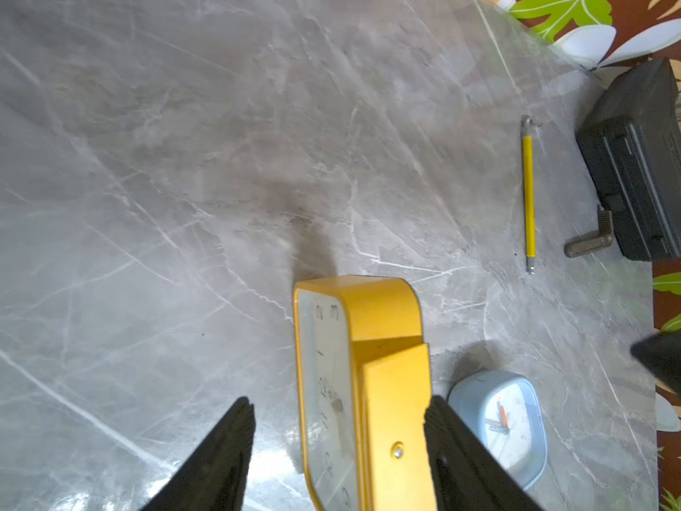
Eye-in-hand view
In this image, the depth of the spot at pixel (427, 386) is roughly 5.7 in.
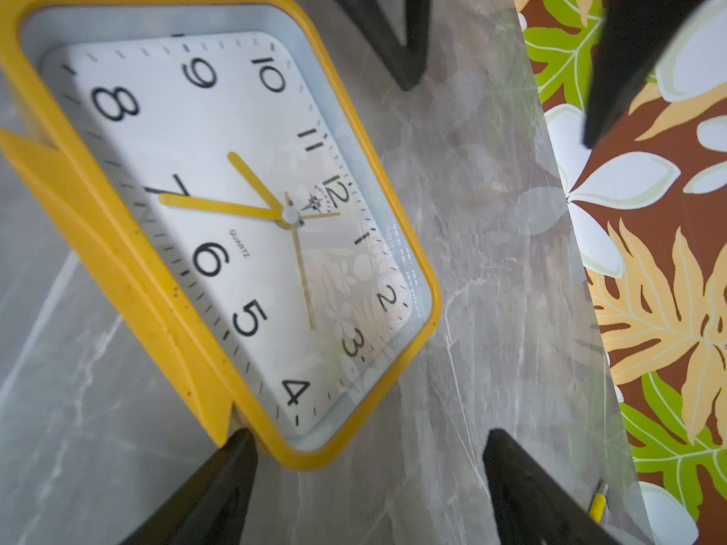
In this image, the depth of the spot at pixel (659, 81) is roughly 13.2 in.
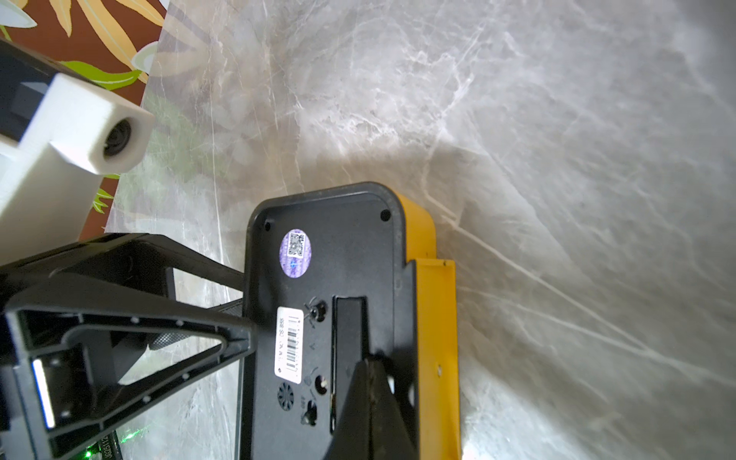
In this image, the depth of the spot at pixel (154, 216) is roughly 12.8 in.
